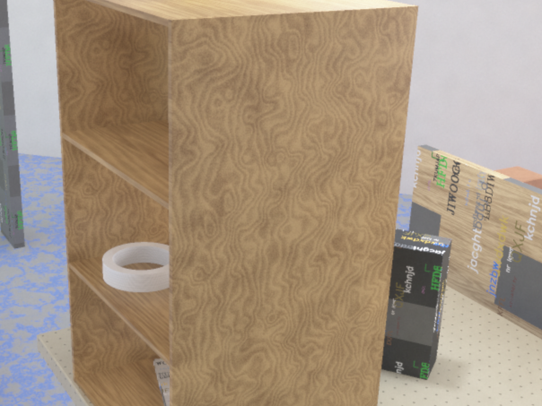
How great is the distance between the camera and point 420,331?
119.7cm

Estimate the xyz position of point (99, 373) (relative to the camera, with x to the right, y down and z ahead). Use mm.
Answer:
(-242, 240, 1185)

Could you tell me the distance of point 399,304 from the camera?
1196mm

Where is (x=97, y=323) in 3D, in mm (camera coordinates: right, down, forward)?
(-239, 166, 1162)

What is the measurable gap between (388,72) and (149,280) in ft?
1.241

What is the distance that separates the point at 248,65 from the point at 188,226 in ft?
0.549

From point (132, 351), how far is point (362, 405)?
0.345m

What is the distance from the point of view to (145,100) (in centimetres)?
109.8

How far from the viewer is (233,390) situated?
0.943 meters

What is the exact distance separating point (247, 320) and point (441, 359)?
464 mm

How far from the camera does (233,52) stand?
2.646 feet

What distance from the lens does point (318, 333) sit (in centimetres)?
99.0

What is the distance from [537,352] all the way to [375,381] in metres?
0.362

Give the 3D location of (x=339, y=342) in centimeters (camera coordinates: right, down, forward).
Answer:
(8.2, 16.8, 101.5)

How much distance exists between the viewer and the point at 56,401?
266.4 cm

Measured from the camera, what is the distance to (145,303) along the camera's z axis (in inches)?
39.75

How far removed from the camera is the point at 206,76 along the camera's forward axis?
0.798 m
